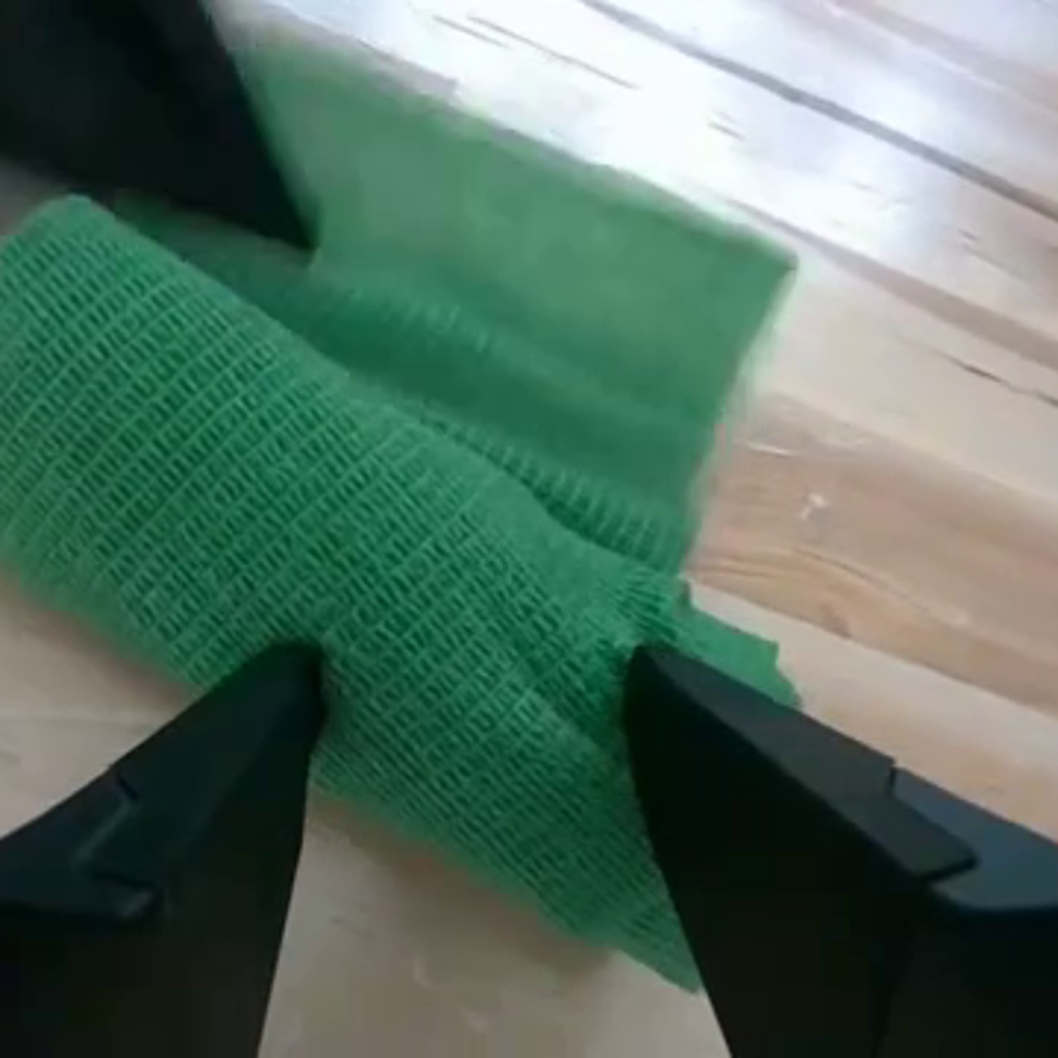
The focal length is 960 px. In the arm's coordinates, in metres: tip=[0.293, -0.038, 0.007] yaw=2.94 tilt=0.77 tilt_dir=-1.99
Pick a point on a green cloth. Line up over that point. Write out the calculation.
Green cloth: at (348, 454)
Spot straight below the gripper: (484, 687)
Gap right in the image ~ -0.016 m
Gap up in the image ~ 0.025 m
Image right, in the arm's axes = (cos(yaw), sin(yaw)) = (cos(2.94), sin(2.94)) = (-0.980, 0.200)
Image up, in the arm's axes = (-sin(yaw), cos(yaw)) = (-0.200, -0.980)
Move = gap right * image right + gap up * image up = -0.016 * (-0.980, 0.200) + 0.025 * (-0.200, -0.980) = (0.011, -0.028) m
Goal = tip + move = (0.293, -0.038) + (0.011, -0.028) = (0.304, -0.066) m
Distance to move = sqrt(0.011**2 + (-0.028)**2) = 0.030 m
Already lined up (within 0.02 m)? 0.030 >= 0.02, so no
